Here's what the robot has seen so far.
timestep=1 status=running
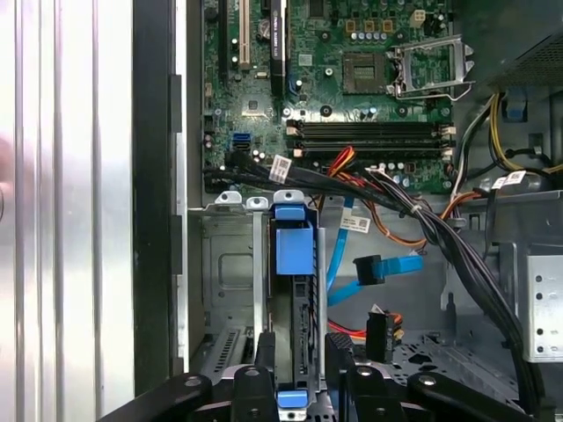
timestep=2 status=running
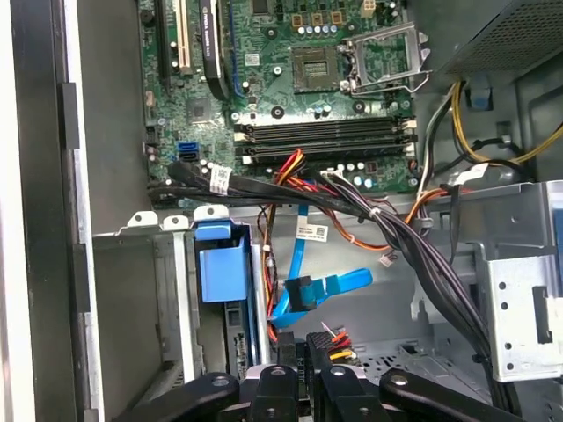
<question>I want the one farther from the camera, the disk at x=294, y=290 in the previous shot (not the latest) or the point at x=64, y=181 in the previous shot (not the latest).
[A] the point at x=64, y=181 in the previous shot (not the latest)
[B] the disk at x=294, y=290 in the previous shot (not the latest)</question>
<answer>[A]</answer>
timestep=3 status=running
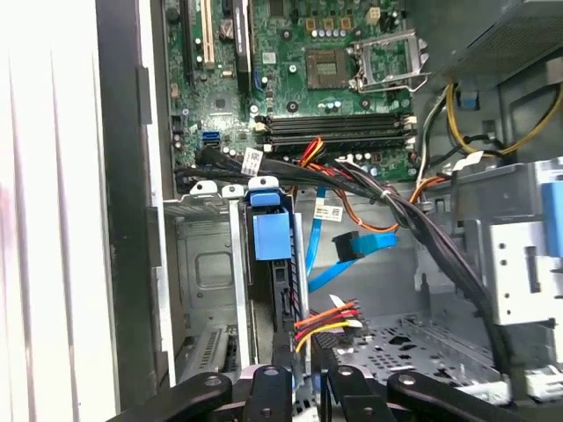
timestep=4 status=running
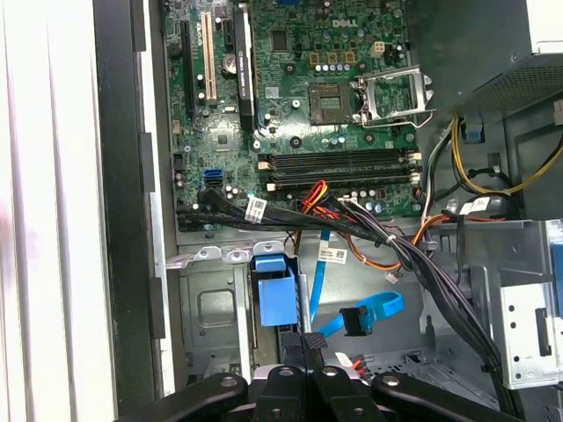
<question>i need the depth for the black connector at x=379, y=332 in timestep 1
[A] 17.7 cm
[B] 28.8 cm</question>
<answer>[A]</answer>
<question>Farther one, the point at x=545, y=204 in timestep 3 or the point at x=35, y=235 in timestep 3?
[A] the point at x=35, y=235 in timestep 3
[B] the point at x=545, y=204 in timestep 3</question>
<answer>[A]</answer>
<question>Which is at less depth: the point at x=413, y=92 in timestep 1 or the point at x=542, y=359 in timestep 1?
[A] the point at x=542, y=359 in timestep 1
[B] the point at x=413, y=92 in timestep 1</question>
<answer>[A]</answer>
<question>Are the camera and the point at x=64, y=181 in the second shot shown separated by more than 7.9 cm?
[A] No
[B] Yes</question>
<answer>[B]</answer>
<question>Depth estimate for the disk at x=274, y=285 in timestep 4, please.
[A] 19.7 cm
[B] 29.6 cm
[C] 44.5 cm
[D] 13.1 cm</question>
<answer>[A]</answer>
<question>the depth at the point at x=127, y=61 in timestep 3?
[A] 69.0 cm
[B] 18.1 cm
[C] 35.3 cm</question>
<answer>[B]</answer>
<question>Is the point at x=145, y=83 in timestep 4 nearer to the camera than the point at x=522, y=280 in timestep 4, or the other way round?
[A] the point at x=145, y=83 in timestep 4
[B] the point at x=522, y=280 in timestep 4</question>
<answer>[A]</answer>
